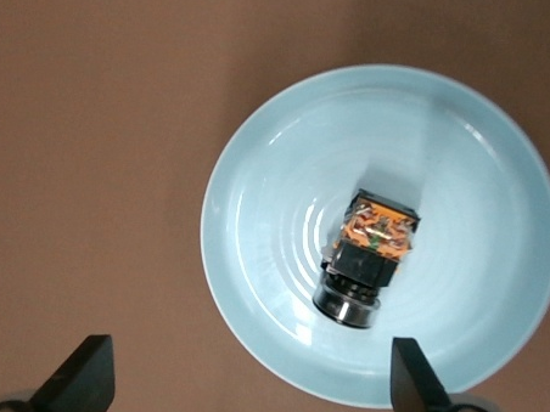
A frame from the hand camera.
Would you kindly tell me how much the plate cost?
I'm sorry, I can't tell its price from a photo.
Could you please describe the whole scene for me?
A light blue plate rests on a plain brown surface, with a small black and orange electrical component lying on it. Two dark gripper fingers are visible along the bottom edge of the photo.
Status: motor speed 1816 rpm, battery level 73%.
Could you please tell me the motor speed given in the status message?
The motor speed is given as 1816 rpm.
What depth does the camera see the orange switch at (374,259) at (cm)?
~23.6 cm
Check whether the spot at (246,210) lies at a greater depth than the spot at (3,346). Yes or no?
No
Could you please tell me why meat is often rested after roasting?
Resting helps the meat keep more of its juices when it is carved.
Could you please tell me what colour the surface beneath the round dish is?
The surface beneath the dish is brown.
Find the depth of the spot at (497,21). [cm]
~23.3 cm
